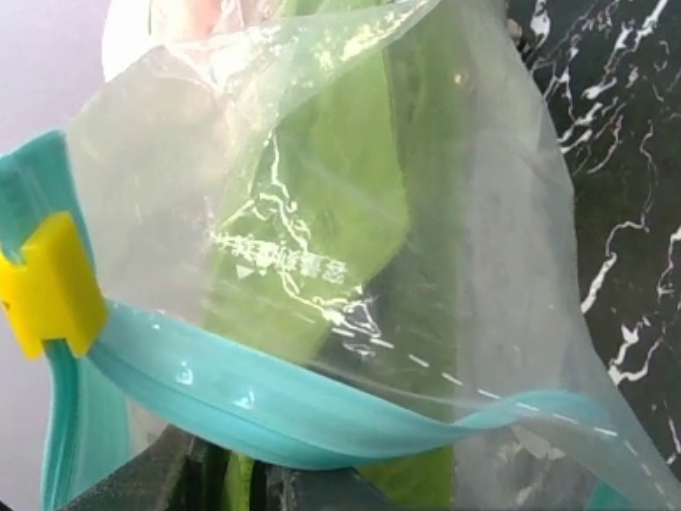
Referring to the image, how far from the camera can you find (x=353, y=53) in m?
0.157

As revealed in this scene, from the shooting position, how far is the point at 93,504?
0.270 ft

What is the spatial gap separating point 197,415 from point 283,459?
0.020 m

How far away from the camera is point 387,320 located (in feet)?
0.453

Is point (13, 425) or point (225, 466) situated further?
point (13, 425)

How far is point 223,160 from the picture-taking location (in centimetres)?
15.0

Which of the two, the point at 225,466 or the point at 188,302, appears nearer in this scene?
the point at 225,466

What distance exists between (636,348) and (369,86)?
0.975ft

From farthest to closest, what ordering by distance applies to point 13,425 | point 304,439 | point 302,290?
point 13,425 > point 302,290 > point 304,439

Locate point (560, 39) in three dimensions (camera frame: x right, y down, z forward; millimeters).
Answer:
(154, -152, 566)

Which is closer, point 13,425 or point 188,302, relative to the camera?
point 188,302

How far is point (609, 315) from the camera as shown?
42.2 cm

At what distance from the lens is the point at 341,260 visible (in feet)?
0.456

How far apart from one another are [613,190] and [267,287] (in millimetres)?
372

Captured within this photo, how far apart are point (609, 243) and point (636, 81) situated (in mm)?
114

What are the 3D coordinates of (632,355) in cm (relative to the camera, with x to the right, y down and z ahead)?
(14.9, 5.2, 39.9)

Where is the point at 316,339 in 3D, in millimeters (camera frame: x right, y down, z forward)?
(-4, 15, 131)

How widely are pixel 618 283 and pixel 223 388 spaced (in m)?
0.358

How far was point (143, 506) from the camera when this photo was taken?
0.269 feet

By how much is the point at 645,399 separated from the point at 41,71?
523 mm

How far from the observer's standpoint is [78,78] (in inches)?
25.39

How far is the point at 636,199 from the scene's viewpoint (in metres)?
0.447

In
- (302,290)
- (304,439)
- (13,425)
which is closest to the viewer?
(304,439)
